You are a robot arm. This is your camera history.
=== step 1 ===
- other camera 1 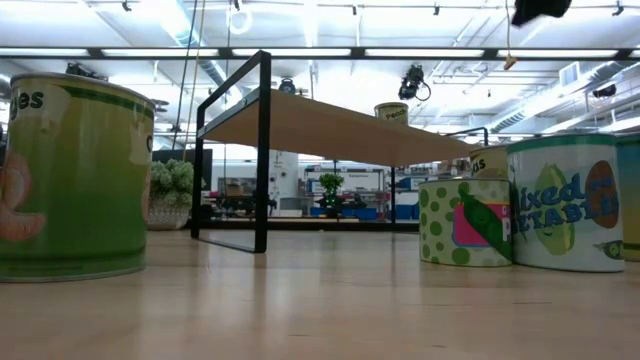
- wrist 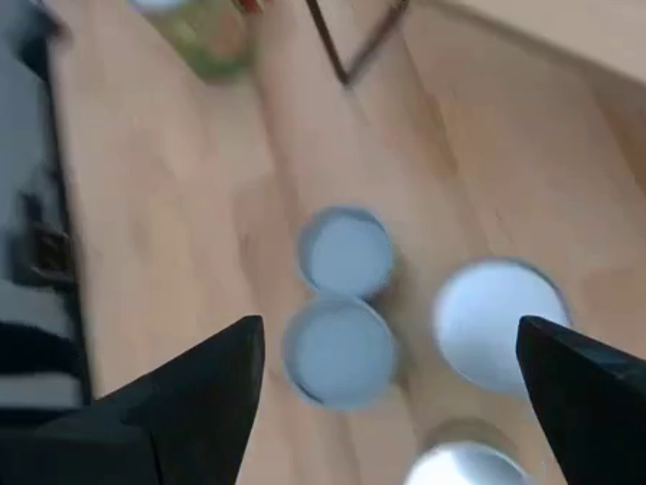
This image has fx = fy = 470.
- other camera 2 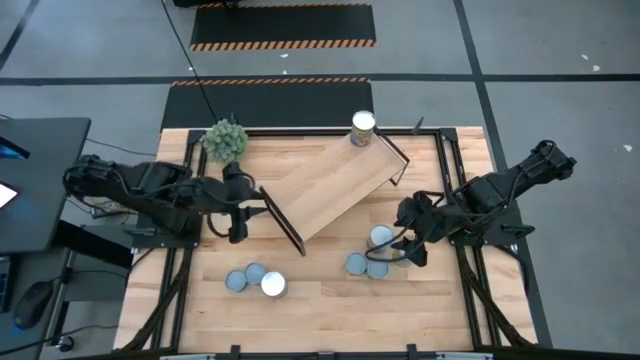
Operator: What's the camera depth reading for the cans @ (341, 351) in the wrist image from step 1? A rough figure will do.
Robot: 26 cm.
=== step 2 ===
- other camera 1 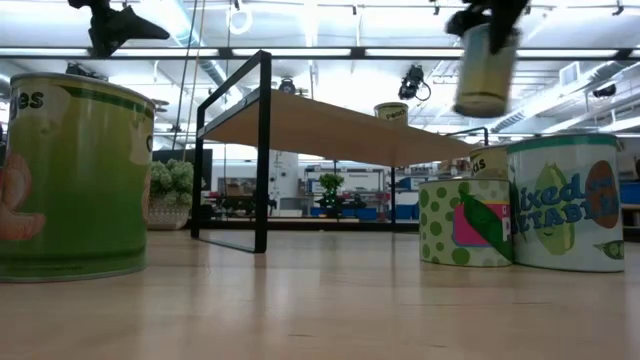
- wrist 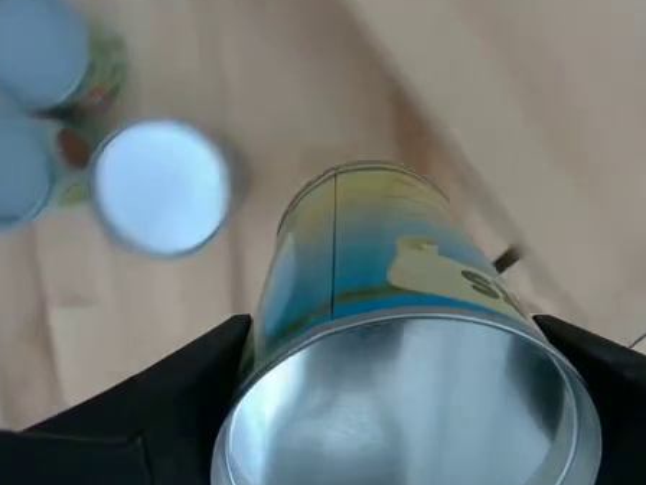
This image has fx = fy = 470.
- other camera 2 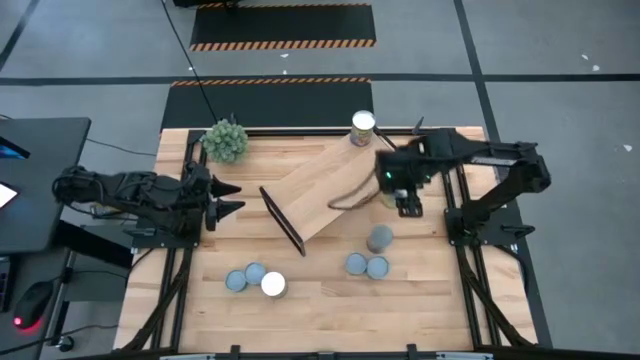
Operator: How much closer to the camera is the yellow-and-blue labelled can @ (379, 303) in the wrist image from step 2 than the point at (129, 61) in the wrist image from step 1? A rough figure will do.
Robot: 41 cm.
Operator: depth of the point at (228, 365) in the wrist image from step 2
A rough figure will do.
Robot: 9 cm.
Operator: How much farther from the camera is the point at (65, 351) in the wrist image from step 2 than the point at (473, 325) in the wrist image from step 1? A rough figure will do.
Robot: 12 cm.
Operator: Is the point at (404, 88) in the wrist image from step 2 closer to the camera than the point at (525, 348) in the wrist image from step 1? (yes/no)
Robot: No.
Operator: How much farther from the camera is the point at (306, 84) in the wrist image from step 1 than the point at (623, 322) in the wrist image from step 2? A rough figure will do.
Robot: 20 cm.
